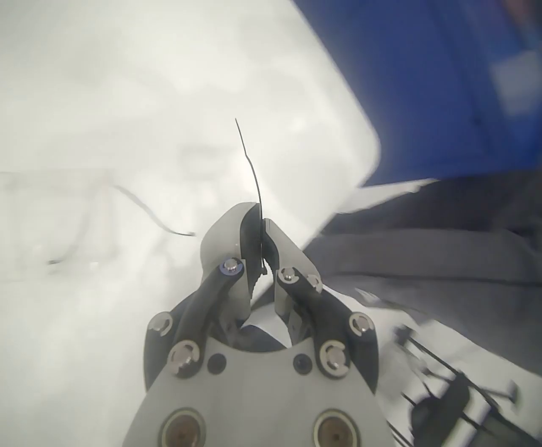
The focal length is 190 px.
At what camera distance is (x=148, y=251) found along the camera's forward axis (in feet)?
0.728

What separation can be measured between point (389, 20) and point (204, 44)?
23.8 cm

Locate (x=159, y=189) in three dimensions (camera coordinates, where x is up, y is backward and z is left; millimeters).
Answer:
(39, -226, 121)

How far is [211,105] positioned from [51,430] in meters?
0.395

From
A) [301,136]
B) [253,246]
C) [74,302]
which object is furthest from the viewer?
[301,136]

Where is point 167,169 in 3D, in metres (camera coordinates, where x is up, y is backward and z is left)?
(0.063, -0.229, 0.113)

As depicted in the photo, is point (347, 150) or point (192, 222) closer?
point (192, 222)

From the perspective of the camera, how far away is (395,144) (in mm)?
338

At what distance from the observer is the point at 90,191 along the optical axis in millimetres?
206

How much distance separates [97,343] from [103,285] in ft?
0.206

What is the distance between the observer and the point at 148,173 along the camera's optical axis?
22.3 centimetres

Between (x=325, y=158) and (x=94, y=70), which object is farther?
(x=325, y=158)

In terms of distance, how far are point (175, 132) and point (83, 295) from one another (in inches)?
8.24

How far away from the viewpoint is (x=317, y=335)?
64 millimetres

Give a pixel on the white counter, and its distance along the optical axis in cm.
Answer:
(127, 106), 21.5 cm

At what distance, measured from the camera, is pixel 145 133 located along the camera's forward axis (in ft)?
0.727

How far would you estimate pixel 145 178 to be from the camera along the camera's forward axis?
0.222 meters

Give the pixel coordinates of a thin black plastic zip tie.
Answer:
[250,161]

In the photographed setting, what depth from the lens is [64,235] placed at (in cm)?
19.9
